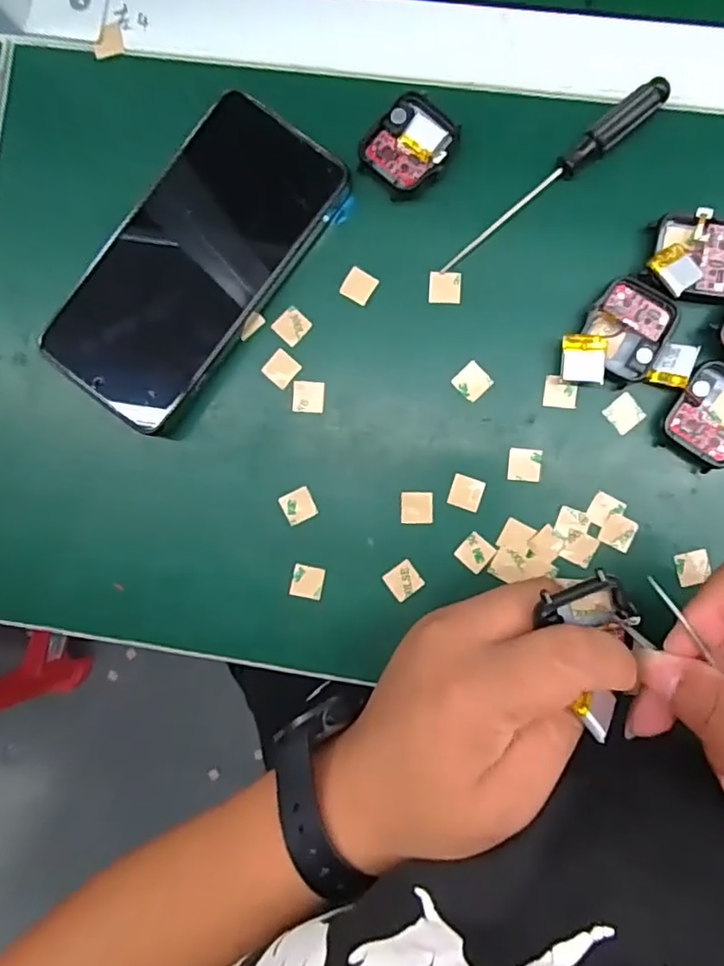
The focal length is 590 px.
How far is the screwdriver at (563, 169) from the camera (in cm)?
28.1
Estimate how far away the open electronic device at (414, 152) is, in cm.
28.6
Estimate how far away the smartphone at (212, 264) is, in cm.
29.0
